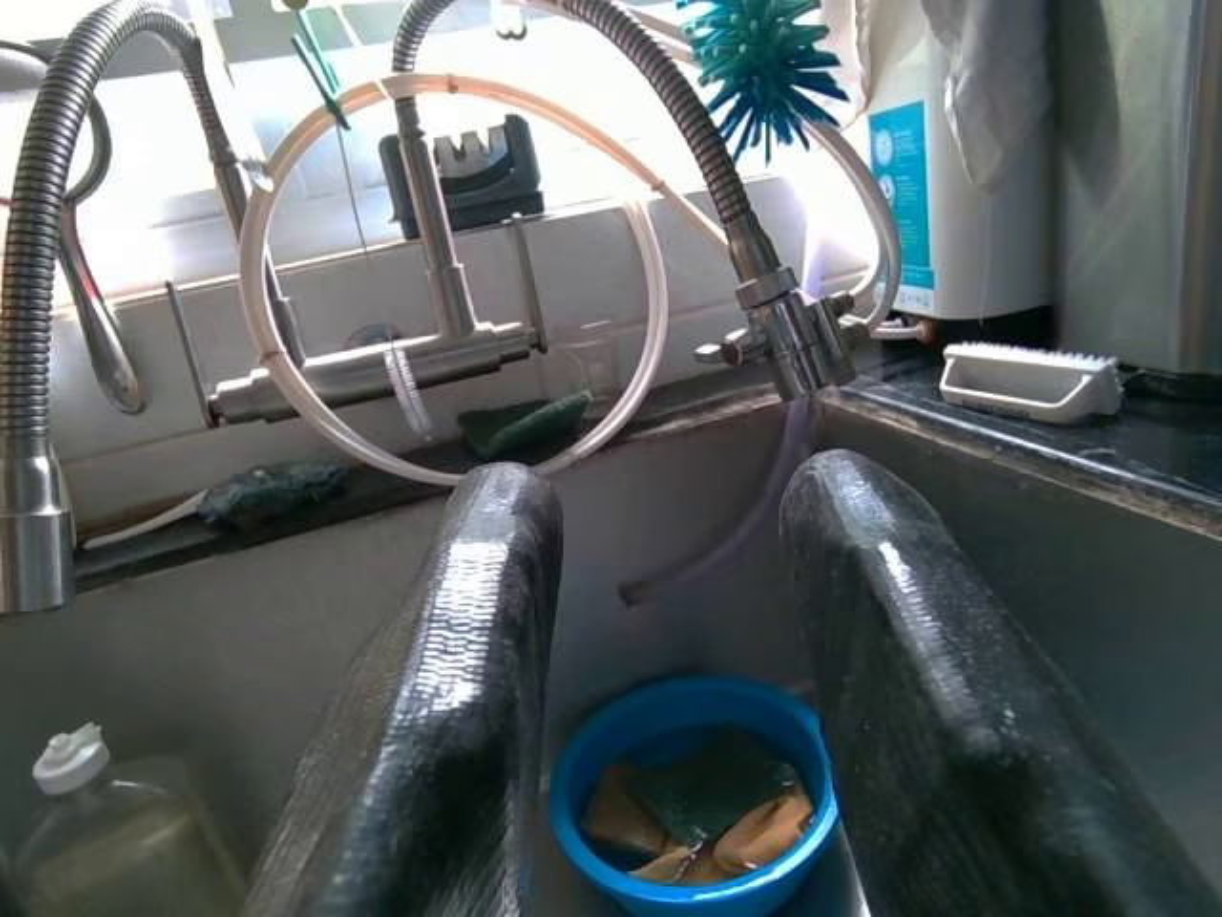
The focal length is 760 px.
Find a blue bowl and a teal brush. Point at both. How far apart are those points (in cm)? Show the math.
Blue bowl: pixel (655, 717), depth ≈ 46.9 cm
Teal brush: pixel (753, 46), depth ≈ 29.9 cm
Offset across the image ≈ 32.5 cm
Depth offset = 46.9 − 29.9 = 17.0 cm
Straight-line distance = √(offset across the image² + depth offset²) = √(32.5² + 17.0²) = 36.7 cm
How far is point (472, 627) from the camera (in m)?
0.062
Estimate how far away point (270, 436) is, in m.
0.433
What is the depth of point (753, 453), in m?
0.471
